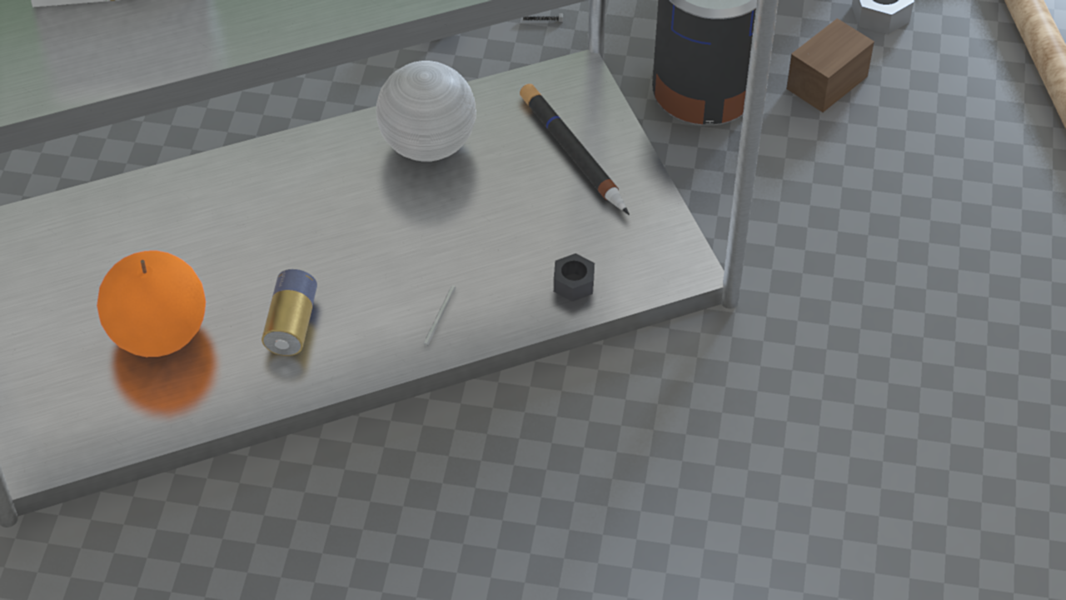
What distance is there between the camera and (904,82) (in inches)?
58.56

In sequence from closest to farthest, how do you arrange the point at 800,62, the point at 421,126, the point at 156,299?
the point at 156,299 < the point at 421,126 < the point at 800,62

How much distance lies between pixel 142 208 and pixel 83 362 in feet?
0.425

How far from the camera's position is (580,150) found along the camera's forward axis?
4.605 ft

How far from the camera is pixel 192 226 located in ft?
4.509

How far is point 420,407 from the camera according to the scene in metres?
1.305

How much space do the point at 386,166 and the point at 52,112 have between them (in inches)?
16.12

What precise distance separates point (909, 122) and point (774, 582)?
0.394 m

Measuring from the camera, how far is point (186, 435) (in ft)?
4.162

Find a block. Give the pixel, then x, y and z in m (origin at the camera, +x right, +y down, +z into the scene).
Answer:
(829,65), at (0.206, -0.163, 1.449)

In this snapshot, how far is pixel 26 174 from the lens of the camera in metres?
1.426

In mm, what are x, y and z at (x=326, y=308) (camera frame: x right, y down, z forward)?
(-132, 6, 1331)

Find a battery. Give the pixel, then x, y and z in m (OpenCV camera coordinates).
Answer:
(289, 312), at (-0.151, 0.008, 1.296)

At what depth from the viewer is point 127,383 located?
1.293m

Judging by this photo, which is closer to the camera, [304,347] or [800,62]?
[304,347]

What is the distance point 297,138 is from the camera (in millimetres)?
1425

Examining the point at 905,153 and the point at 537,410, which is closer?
the point at 537,410

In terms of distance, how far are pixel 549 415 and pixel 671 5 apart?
0.292 meters

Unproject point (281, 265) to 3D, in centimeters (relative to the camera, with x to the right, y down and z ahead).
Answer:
(-16.3, -2.2, 135.4)
